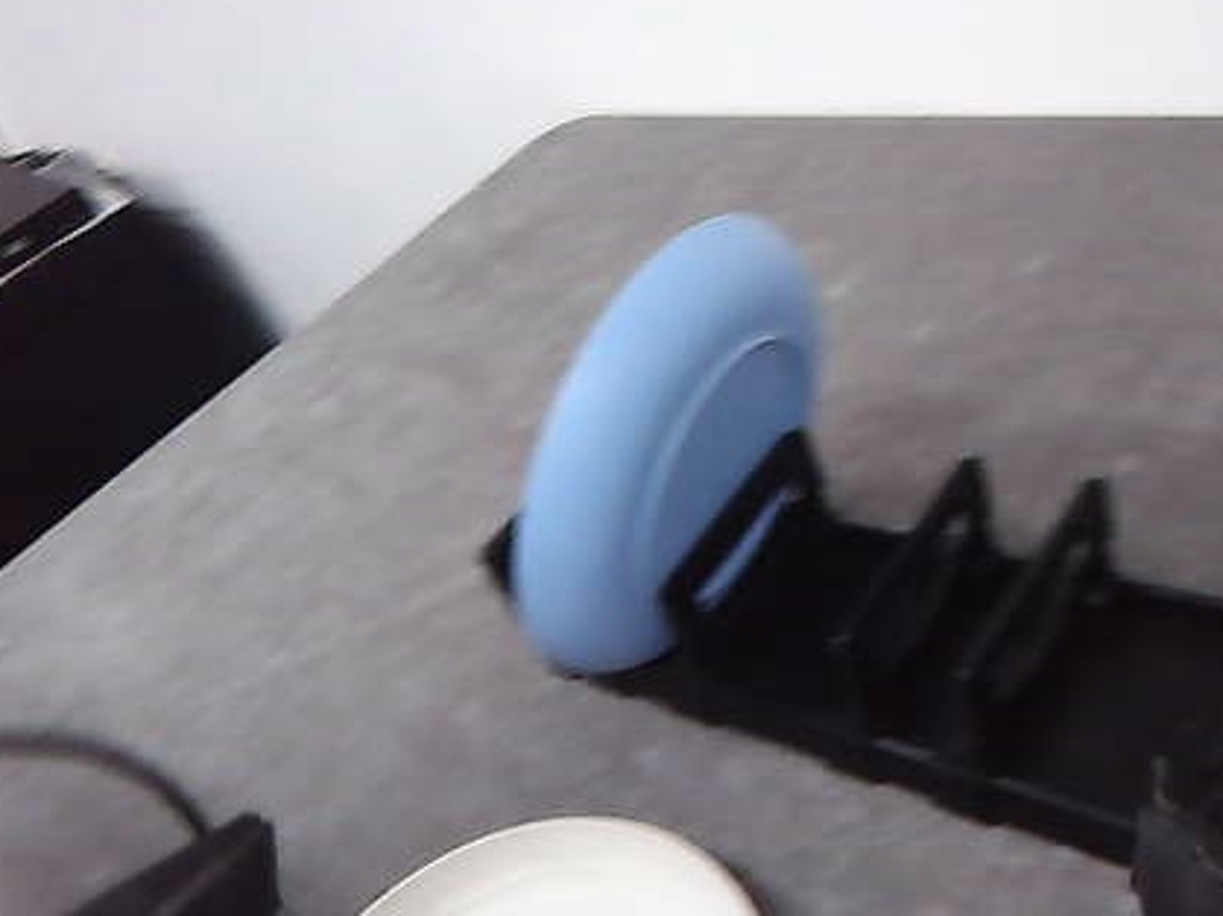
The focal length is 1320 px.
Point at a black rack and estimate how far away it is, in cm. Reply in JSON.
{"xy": [1028, 689], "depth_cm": 49.9}
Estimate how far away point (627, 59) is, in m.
1.043
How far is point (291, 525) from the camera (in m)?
0.799
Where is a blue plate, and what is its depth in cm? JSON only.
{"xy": [691, 378], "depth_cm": 47.5}
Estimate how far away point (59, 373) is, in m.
1.680
